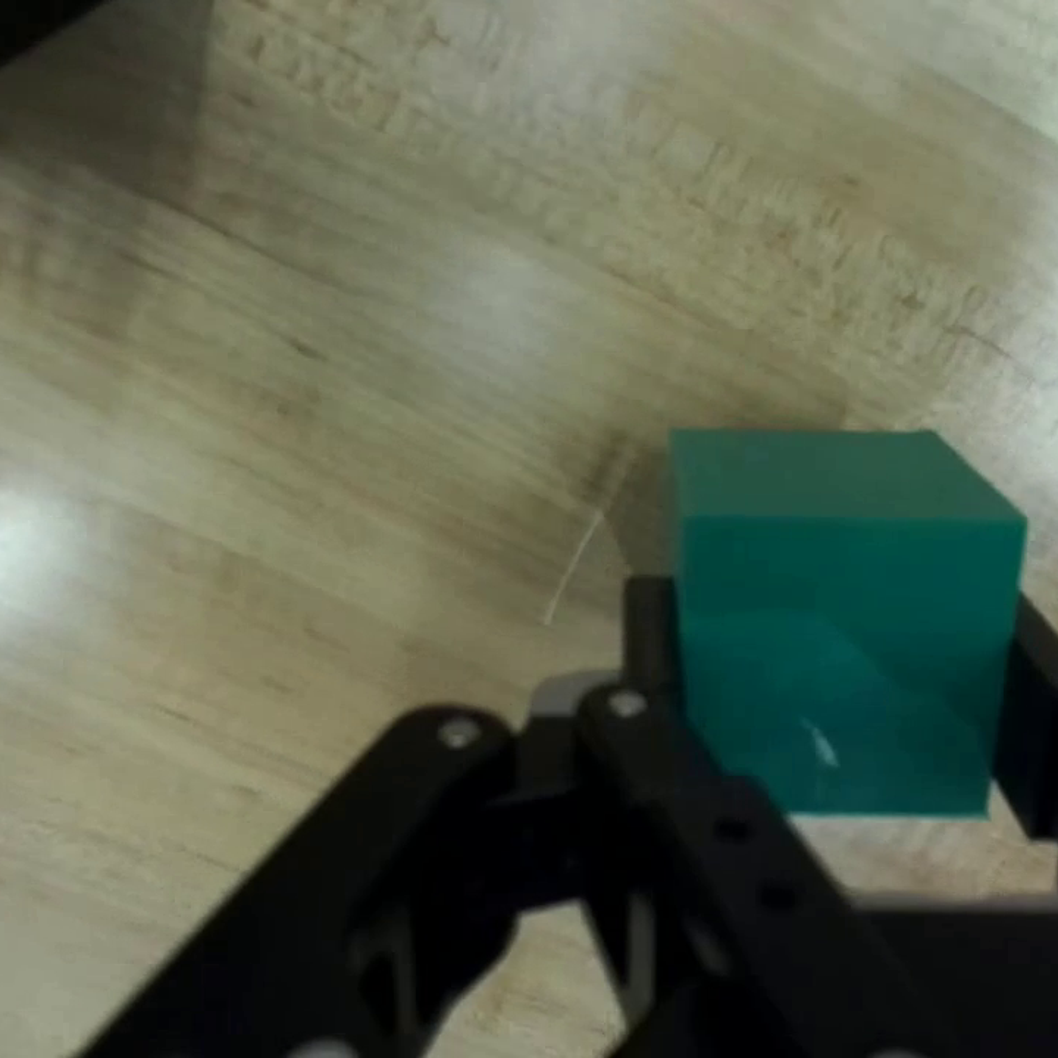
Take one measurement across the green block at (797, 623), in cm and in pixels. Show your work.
Actual span ≈ 4.5 cm
Endpoints: (679, 622), (1013, 625)
Span in pixels = sqrt((1013 - 679)^2 + (625 - 622)^2) = 334 px
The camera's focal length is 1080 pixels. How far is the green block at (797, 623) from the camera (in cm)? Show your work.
Depth = focal length * actual span / span in pixels = 1080 * 4.5 / 334 = 14.6 cm
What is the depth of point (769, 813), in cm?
9.7
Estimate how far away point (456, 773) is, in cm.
10.8
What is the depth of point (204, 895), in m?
0.22
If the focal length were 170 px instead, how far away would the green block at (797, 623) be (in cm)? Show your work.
Depth = focal length * actual span / span in pixels = 170 * 4.5 / 334 = 2.3 cm
